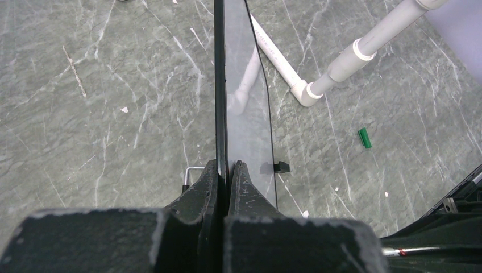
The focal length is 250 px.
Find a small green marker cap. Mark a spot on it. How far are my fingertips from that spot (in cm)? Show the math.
Where the fingertips would meet: at (230, 167), depth: about 14.9 cm
Small green marker cap: at (364, 135), depth: about 48.7 cm
Forward = object depth - fingertip depth = 48.7 - 14.9 = 33.8 cm
Right of the fingertips: about 25.3 cm
Down from the fingertips: about -2.3 cm
Distance = sqrt(forward^2 + right^2 + down^2) = sqrt(33.8^2 + 25.3^2 + (-2.3)^2) = 42.3 cm
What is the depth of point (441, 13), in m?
0.660
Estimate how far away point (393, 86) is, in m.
0.553
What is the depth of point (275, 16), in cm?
53.8
